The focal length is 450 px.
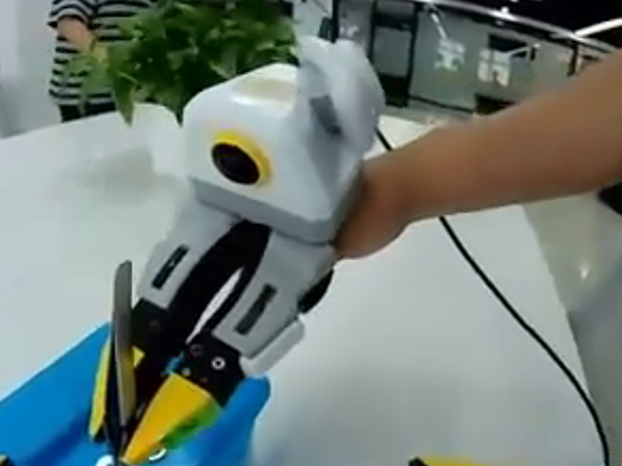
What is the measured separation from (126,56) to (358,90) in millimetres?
576

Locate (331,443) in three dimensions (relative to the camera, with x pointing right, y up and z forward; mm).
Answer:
(19, -140, 280)

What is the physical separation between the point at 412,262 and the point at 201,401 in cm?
42.8

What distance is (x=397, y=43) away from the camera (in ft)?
18.389

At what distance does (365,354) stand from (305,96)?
26.2 cm

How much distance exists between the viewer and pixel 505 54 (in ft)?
17.131

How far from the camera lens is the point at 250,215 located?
0.209 m

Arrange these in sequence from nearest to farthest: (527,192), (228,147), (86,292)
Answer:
(228,147)
(527,192)
(86,292)

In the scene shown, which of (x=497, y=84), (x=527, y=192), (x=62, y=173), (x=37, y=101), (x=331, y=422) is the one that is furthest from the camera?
(x=497, y=84)

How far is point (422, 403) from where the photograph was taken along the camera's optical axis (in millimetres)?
331

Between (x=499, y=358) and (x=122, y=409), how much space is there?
13.97 inches

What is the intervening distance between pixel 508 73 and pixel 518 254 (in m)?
5.627

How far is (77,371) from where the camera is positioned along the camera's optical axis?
0.808ft

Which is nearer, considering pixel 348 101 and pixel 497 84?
pixel 348 101

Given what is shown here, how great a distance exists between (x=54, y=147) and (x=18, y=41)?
2.340m

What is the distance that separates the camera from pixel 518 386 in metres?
0.363

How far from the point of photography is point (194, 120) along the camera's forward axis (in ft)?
0.574

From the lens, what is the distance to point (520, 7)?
4911 mm

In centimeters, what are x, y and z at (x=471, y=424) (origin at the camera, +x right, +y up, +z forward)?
(13.2, -14.4, 31.4)

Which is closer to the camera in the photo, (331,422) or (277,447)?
(277,447)

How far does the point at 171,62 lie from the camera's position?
2.014 feet

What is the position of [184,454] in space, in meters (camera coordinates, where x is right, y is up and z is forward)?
(-0.073, -0.137, 0.246)

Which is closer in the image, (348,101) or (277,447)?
(348,101)
